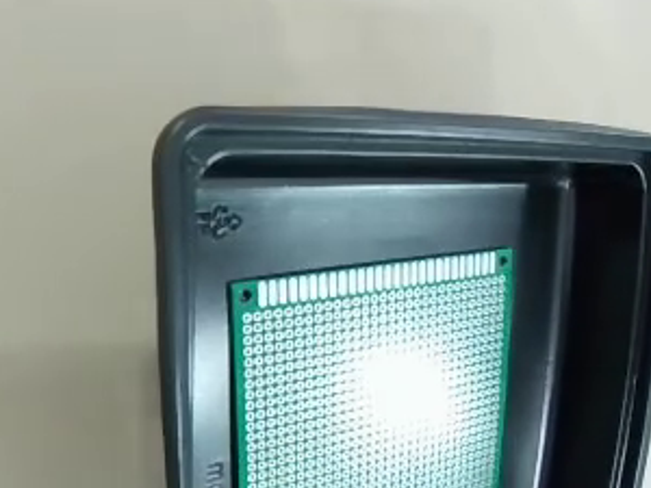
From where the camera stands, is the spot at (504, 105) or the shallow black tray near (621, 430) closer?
the shallow black tray near (621, 430)

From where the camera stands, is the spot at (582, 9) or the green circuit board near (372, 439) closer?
the green circuit board near (372, 439)

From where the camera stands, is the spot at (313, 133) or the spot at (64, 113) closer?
the spot at (313, 133)

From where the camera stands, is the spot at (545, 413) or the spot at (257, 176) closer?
the spot at (257, 176)

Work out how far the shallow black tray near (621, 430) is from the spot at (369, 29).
14.6 cm

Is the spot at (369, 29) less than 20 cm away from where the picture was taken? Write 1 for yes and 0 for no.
0

